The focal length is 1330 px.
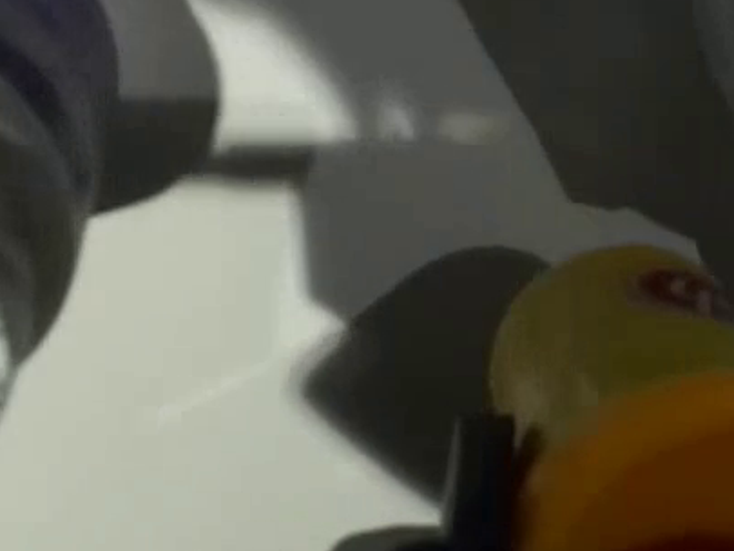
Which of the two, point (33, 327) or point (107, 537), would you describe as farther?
point (107, 537)

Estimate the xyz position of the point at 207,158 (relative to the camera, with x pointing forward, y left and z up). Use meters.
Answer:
(0.213, 0.025, 0.018)

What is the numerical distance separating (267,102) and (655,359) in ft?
0.286

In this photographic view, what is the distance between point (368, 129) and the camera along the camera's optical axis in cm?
21.2

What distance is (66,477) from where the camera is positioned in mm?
241

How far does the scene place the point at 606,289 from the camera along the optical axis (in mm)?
168

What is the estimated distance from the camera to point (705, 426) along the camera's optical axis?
13.2cm

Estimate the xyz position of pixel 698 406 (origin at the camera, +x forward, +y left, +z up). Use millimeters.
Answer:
(133, -34, -13)

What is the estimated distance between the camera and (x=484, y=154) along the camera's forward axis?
0.709ft

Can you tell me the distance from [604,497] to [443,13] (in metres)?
0.094

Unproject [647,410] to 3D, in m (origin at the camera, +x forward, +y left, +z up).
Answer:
(0.134, -0.029, -0.014)

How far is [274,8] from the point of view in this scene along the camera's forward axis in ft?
0.659

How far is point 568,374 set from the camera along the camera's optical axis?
6.01 inches

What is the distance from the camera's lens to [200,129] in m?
0.210

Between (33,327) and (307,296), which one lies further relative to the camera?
(307,296)

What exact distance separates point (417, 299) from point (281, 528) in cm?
5.5

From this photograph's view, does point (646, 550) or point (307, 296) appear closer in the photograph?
point (646, 550)

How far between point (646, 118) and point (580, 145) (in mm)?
11

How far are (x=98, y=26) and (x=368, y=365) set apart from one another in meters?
0.079

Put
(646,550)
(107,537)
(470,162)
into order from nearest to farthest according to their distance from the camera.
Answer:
(646,550), (470,162), (107,537)

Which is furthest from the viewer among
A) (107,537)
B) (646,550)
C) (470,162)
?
(107,537)

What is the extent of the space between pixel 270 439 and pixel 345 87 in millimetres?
69

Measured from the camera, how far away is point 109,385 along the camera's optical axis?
232mm
